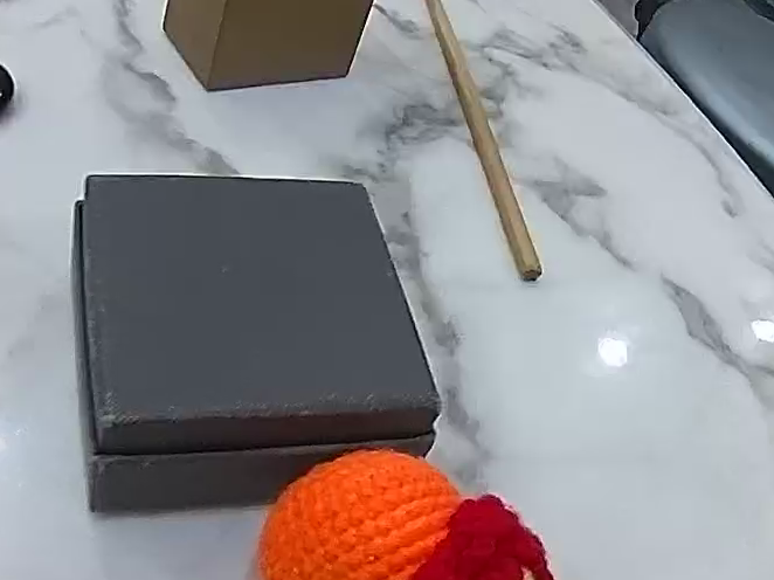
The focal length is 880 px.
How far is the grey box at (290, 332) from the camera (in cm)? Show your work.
Real span ≈ 7.2 cm
Opposite edges: (77, 346), (415, 325)
Span in pixels = √((415 - 77)² + (346 - 325)²) = 339 px
Depth = focal length × real span / span in pixels = 880 × 7.2 / 339 = 18.7 cm
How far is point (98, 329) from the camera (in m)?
0.164
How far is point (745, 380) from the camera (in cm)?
26.6
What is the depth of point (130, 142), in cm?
25.1
